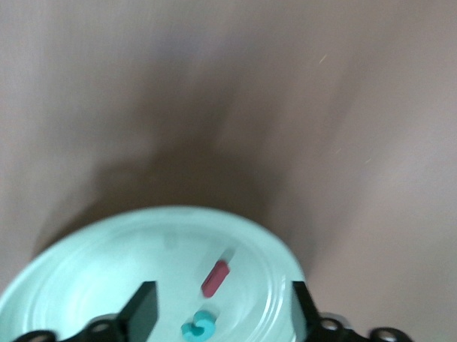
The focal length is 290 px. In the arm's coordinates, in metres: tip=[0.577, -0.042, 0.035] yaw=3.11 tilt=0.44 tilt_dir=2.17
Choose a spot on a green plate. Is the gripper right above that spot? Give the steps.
Green plate: pixel (90, 254)
Spot straight below the gripper: (212, 251)
Error right in the picture ~ -0.074 m
Error up in the picture ~ 0.015 m
Picture right, in the arm's axes = (cos(yaw), sin(yaw)) = (cos(3.11), sin(3.11)) = (-1.000, 0.032)
Picture up, in the arm's axes = (-sin(yaw), cos(yaw)) = (-0.032, -1.000)
Move = error right * picture right + error up * picture up = -0.074 * (-1.000, 0.032) + 0.015 * (-0.032, -1.000) = (0.074, -0.017) m
Target = tip + move = (0.577, -0.042) + (0.074, -0.017) = (0.651, -0.059) m
Distance to move = sqrt(0.074**2 + (-0.017)**2) = 0.076 m
Lined up (within 0.02 m)? 0.076 >= 0.02, so no
